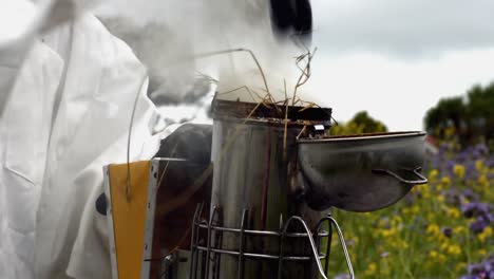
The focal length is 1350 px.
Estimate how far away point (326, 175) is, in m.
1.110
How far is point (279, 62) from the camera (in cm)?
119.7
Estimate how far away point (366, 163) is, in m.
1.093
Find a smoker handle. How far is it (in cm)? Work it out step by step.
Position in the image: (403, 180)
Opposite edges: (373, 170), (426, 179)
Span in the image = √((426 - 373)² + (179 - 170)²) = 54 px
True span ≈ 4.5 cm
Depth = focal length × true span / span in the image = 1350 × 4.5 / 54 = 112.5 cm
